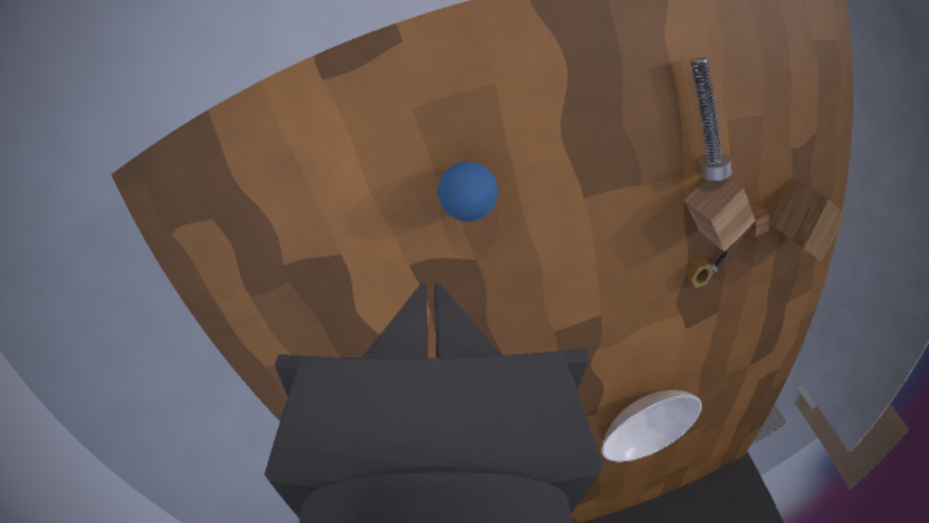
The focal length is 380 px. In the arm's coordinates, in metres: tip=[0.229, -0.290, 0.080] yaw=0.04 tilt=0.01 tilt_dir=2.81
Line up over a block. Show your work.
Block: at (721, 211)
Going straight down, the gripper lands at: (431, 188)
Gap right in the picture: about 0.238 m
Gap up in the picture: about 0.001 m
Picture right, in the arm's axes = (cos(yaw), sin(yaw)) = (cos(0.04), sin(0.04)) = (0.999, 0.040)
Picture up, in the arm's axes = (-sin(yaw), cos(yaw)) = (-0.040, 0.999)
Move = gap right * picture right + gap up * picture up = 0.238 * (0.999, 0.040) + 0.001 * (-0.040, 0.999) = (0.238, 0.011) m
New position = tip + move = (0.229, -0.290) + (0.238, 0.011) = (0.467, -0.279) m
Length of the move = sqrt(0.238^2 + 0.011^2) = 0.238 m
Lined up before moving (within 0.02 m)? 0.238 >= 0.02, so no
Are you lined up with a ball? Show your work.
Ball: at (467, 191)
Going straight down, the gripper lands at: (431, 188)
Gap right in the picture: about 0.025 m
Gap up in the picture: about 0.013 m
Picture right, in the arm's axes = (cos(yaw), sin(yaw)) = (cos(0.04), sin(0.04)) = (0.999, 0.040)
Picture up, in the arm's axes = (-sin(yaw), cos(yaw)) = (-0.040, 0.999)
Move = gap right * picture right + gap up * picture up = 0.025 * (0.999, 0.040) + 0.013 * (-0.040, 0.999) = (0.024, 0.014) m
New position = tip + move = (0.229, -0.290) + (0.024, 0.014) = (0.253, -0.276) m
Length of the move = sqrt(0.024^2 + 0.014^2) = 0.028 m
Lined up (within 0.02 m)? 0.028 >= 0.02, so no
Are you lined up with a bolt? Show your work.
Bolt: at (713, 160)
Going straight down, the gripper lands at: (431, 188)
Gap right in the picture: about 0.238 m
Gap up in the picture: about 0.038 m
Picture right, in the arm's axes = (cos(yaw), sin(yaw)) = (cos(0.04), sin(0.04)) = (0.999, 0.040)
Picture up, in the arm's axes = (-sin(yaw), cos(yaw)) = (-0.040, 0.999)
Move = gap right * picture right + gap up * picture up = 0.238 * (0.999, 0.040) + 0.038 * (-0.040, 0.999) = (0.236, 0.047) m
New position = tip + move = (0.229, -0.290) + (0.236, 0.047) = (0.465, -0.243) m
Length of the move = sqrt(0.236^2 + 0.047^2) = 0.241 m
Lined up (within 0.02 m)? 0.241 >= 0.02, so no
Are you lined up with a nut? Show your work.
Nut: at (702, 276)
Going straight down, the gripper lands at: (431, 188)
Gap right in the picture: about 0.281 m
Gap up in the picture: about -0.088 m
Picture right, in the arm's axes = (cos(yaw), sin(yaw)) = (cos(0.04), sin(0.04)) = (0.999, 0.040)
Picture up, in the arm's axes = (-sin(yaw), cos(yaw)) = (-0.040, 0.999)
Move = gap right * picture right + gap up * picture up = 0.281 * (0.999, 0.040) + (-0.088) * (-0.040, 0.999) = (0.284, -0.077) m
New position = tip + move = (0.229, -0.290) + (0.284, -0.077) = (0.513, -0.367) m
Length of the move = sqrt(0.284^2 + (-0.077)^2) = 0.294 m
Lined up (within 0.02 m)? 0.294 >= 0.02, so no
